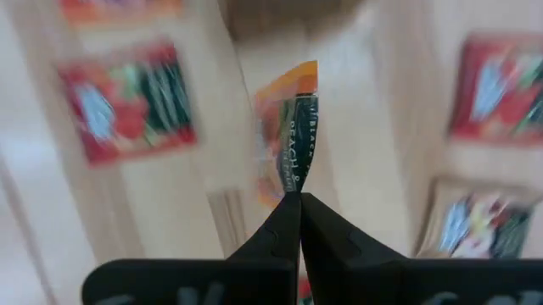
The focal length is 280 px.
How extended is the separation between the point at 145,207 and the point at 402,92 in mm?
189

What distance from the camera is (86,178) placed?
0.609ft

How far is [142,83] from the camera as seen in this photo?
6.97 inches

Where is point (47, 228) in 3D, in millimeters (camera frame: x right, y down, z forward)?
(-156, 52, 190)

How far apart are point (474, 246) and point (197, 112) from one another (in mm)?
212

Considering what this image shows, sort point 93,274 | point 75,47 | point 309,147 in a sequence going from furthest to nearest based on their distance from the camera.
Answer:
point 75,47 > point 309,147 > point 93,274

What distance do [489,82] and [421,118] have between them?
0.047 metres

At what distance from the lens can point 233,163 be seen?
7.30 inches

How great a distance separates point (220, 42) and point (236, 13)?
0.020 metres

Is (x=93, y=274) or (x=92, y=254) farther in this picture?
(x=92, y=254)

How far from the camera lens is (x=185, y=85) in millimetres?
178

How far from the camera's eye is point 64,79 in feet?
0.580

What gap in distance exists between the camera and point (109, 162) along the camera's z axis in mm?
184

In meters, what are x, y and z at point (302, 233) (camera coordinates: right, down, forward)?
(0.009, 0.025, 0.086)

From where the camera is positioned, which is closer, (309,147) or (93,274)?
(93,274)

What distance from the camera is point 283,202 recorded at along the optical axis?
0.308ft

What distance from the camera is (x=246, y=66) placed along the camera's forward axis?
17.7cm
